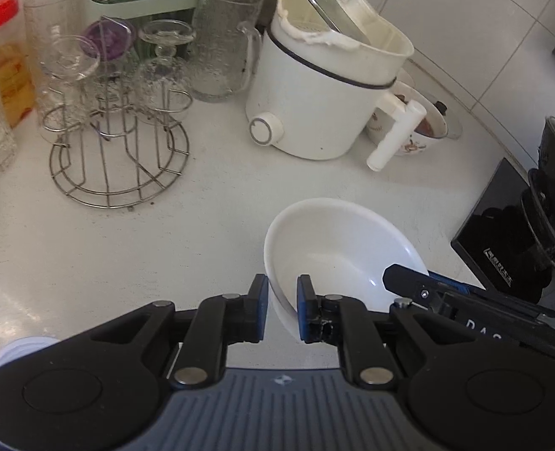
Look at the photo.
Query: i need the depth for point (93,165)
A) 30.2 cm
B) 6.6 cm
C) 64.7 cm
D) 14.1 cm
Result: A) 30.2 cm
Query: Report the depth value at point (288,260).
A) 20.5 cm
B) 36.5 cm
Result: A) 20.5 cm
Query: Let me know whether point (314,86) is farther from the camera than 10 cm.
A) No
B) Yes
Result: B) Yes
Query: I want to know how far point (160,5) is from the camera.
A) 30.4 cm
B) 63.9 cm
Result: A) 30.4 cm
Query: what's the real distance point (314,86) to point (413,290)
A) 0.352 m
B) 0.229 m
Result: B) 0.229 m
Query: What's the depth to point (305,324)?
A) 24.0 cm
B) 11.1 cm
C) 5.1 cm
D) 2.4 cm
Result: B) 11.1 cm
